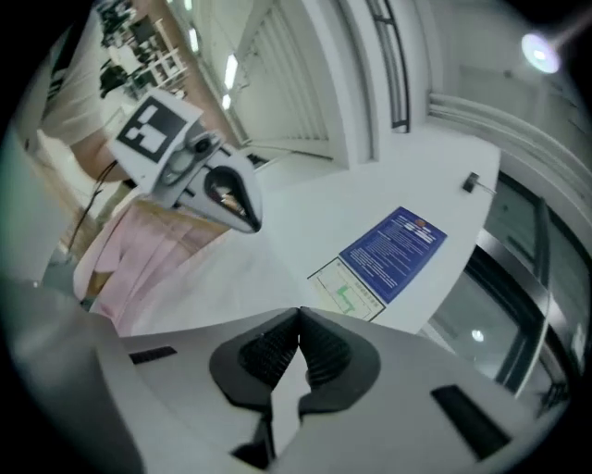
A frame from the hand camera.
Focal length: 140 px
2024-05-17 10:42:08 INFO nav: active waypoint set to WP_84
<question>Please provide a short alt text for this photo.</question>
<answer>A fisheye view over a black-fingered gripper shows a second device with a black-and-white square marker, a pink cloth and a blue notice on a white surface.</answer>
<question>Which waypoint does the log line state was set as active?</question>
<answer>WP_84</answer>
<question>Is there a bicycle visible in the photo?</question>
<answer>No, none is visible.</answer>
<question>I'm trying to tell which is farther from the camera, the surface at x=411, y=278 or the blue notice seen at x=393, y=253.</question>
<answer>the blue notice seen at x=393, y=253</answer>
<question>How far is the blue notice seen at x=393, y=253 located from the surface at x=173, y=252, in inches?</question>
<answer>approximately 31.3 in</answer>
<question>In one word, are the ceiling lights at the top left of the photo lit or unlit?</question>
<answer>Lit</answer>
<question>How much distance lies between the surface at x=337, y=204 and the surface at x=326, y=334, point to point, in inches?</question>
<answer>approximately 34.2 in</answer>
